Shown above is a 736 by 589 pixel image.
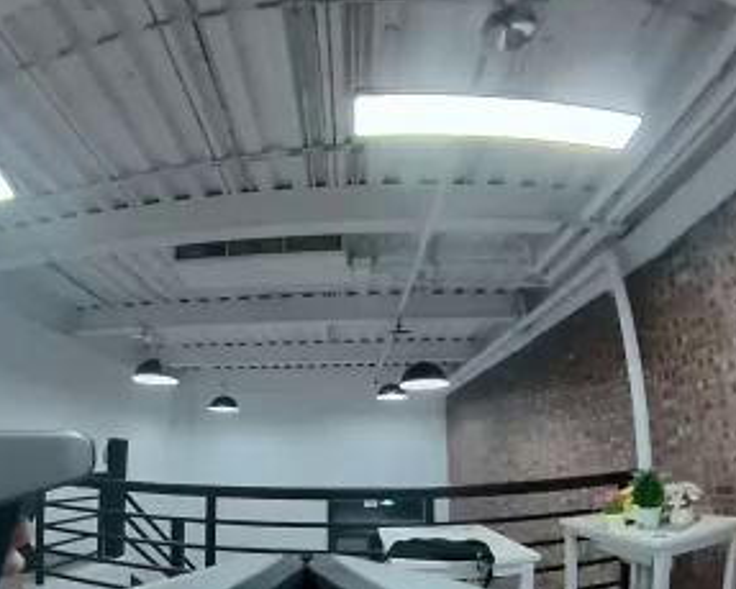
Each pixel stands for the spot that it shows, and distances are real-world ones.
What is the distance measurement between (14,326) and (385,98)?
4.24 meters

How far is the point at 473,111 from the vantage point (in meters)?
1.45

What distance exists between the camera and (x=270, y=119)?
2.12 meters

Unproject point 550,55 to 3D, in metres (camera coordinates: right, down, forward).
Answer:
(0.933, -1.224, 1.813)

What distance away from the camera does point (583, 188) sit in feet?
9.22

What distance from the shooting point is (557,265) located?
3.16 m

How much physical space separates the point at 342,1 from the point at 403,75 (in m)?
0.52

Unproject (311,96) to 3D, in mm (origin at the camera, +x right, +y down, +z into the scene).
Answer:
(-277, -1076, 2009)

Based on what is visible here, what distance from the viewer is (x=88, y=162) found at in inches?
84.48

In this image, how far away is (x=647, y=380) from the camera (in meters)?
2.45

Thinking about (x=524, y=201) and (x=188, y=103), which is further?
(x=524, y=201)

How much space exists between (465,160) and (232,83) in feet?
4.97

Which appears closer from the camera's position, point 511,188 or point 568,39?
point 568,39

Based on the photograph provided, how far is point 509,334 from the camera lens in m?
4.57

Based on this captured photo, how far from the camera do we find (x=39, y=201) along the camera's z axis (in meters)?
2.33

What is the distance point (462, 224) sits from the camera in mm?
2696

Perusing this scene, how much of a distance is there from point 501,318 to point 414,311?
103.4 cm

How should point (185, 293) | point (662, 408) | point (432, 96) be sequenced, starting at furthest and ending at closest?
point (185, 293), point (662, 408), point (432, 96)

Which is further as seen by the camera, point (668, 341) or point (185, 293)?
point (185, 293)

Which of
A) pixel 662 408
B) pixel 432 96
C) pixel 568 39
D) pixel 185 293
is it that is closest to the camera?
pixel 432 96

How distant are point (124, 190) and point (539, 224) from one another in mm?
2956

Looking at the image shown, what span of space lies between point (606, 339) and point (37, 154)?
4.39 meters

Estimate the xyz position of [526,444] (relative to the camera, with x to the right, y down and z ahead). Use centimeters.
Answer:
(191.3, 169.8, 425.0)
